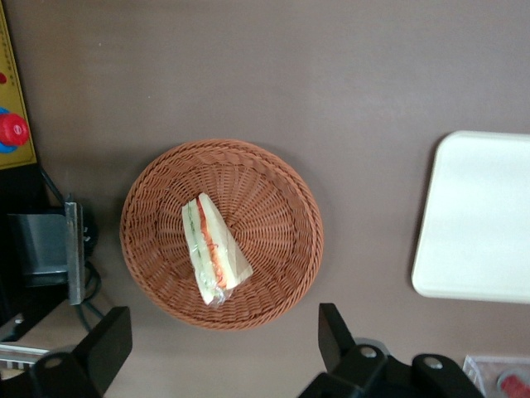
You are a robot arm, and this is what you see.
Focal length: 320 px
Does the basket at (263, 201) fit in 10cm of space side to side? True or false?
False
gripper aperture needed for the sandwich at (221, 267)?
Roughly 6.4cm
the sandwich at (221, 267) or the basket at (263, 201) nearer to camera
The sandwich
